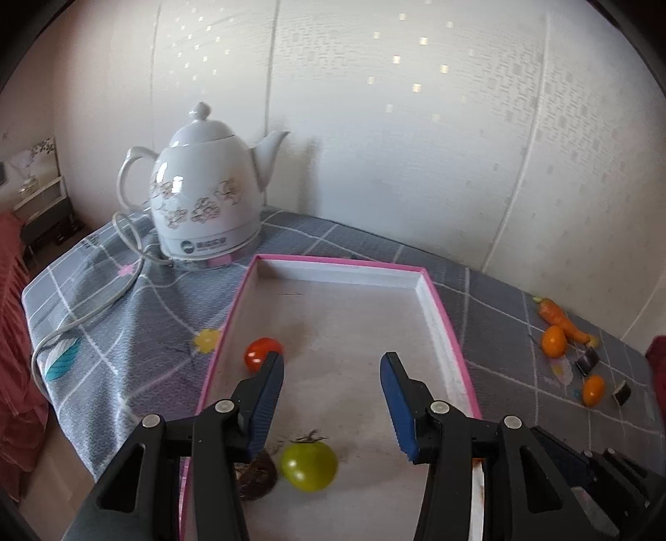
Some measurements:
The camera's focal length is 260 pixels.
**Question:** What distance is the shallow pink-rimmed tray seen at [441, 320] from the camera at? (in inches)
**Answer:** The camera is 8.8 in from the shallow pink-rimmed tray seen at [441, 320].

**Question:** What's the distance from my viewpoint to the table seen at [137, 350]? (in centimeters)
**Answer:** It's 15.9 cm away.

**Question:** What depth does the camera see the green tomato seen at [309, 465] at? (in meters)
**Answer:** It's roughly 0.119 m from the lens.

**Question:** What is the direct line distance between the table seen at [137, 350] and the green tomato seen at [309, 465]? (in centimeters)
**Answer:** They're about 15.8 cm apart.

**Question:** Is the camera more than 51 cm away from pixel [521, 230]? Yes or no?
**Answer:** No.

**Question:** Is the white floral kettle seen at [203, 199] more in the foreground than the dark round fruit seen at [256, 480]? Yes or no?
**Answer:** No.

